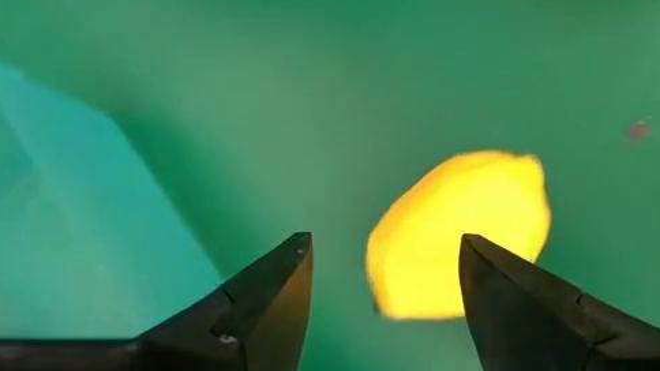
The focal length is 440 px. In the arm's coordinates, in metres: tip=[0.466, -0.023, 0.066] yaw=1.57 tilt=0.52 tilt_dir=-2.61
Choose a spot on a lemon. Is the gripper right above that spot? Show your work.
Lemon: at (477, 195)
Spot straight below the gripper: (406, 244)
Error right in the picture ≈ 0.021 m
Error up in the picture ≈ 0.014 m
Picture right, in the arm's axes = (cos(yaw), sin(yaw)) = (cos(1.57), sin(1.57)) = (0.001, 1.000)
Picture up, in the arm's axes = (-sin(yaw), cos(yaw)) = (-1.000, 0.001)
Move = error right * picture right + error up * picture up = 0.021 * (0.001, 1.000) + 0.014 * (-1.000, 0.001) = (-0.014, 0.021) m
Target = tip + move = (0.466, -0.023) + (-0.014, 0.021) = (0.452, -0.002) m
Length of the move = sqrt((-0.014)^2 + 0.021^2) = 0.025 m
Lined up (within 0.02 m)? 0.025 >= 0.02, so no
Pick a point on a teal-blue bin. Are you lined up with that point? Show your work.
Teal-blue bin: at (56, 253)
Spot straight below the gripper: (406, 244)
Error right in the picture ≈ -0.178 m
Error up in the picture ≈ -0.009 m
Picture right, in the arm's axes = (cos(yaw), sin(yaw)) = (cos(1.57), sin(1.57)) = (0.001, 1.000)
Picture up, in the arm's axes = (-sin(yaw), cos(yaw)) = (-1.000, 0.001)
Move = error right * picture right + error up * picture up = -0.178 * (0.001, 1.000) + (-0.009) * (-1.000, 0.001) = (0.009, -0.178) m
Target = tip + move = (0.466, -0.023) + (0.009, -0.178) = (0.475, -0.201) m
Length of the move = sqrt(0.009^2 + (-0.178)^2) = 0.178 m
Lined up (within 0.02 m)? 0.178 >= 0.02, so no
